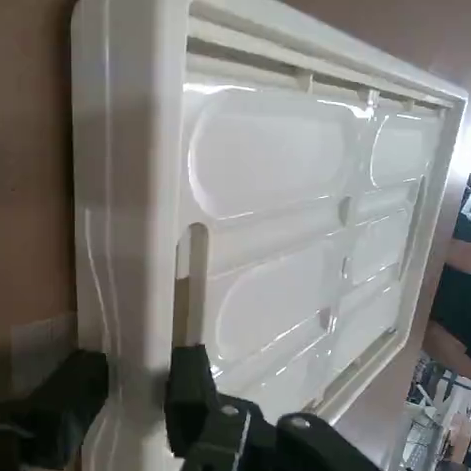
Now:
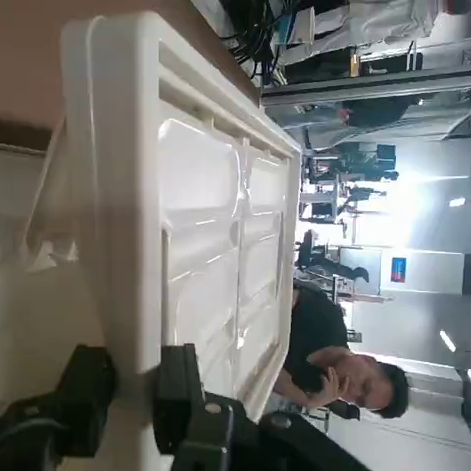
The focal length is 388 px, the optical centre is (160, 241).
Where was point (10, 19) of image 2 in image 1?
out of view
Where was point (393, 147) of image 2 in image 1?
out of view
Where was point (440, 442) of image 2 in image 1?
out of view
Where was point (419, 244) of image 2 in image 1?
out of view
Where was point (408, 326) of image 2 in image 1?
out of view
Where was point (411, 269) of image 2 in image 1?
out of view
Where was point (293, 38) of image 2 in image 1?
out of view
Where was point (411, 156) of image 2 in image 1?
out of view
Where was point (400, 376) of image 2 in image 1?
out of view
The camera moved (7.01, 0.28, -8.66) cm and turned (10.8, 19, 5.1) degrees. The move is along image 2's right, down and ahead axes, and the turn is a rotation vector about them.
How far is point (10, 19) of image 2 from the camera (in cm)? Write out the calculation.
Match in image 1: out of view, so can't triangulate
Depth ≈ 28.3 cm
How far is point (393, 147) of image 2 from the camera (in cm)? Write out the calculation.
Match in image 1: out of view, so can't triangulate
Depth ≈ 584.8 cm
